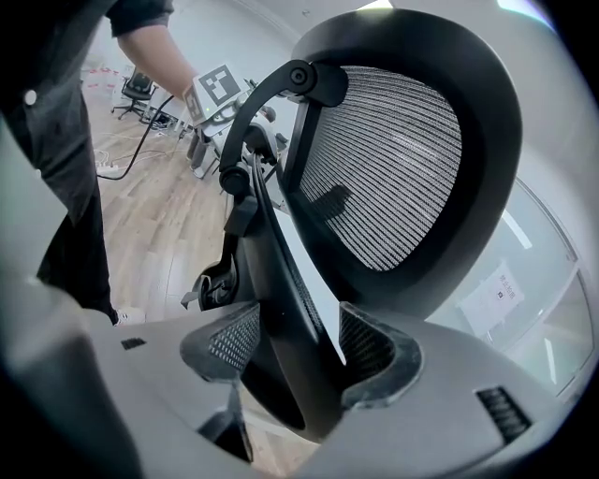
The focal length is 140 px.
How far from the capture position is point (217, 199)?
1403 millimetres

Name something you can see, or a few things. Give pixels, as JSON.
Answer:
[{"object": "mesh backrest", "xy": [393, 159]}]

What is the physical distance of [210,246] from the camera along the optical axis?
3.378 feet

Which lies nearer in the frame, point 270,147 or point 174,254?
point 270,147

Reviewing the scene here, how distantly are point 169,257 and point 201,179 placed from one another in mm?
1095

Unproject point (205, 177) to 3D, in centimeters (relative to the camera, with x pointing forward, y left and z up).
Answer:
(145.8, 116.2, 73.3)

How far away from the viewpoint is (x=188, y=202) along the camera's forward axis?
110.0 cm

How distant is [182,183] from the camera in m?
1.154

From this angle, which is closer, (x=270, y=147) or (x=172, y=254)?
(x=270, y=147)

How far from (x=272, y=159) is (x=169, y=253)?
39.43 inches

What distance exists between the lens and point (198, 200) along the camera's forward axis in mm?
1205

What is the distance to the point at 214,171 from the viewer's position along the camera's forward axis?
5.342 ft

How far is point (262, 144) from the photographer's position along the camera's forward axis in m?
0.246

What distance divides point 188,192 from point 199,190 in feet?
0.457

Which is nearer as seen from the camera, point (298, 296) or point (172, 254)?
point (298, 296)

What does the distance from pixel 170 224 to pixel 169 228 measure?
36 mm

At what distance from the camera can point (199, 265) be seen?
2.887 feet

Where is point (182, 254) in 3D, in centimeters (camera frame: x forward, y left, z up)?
(82.1, 83.6, -11.8)
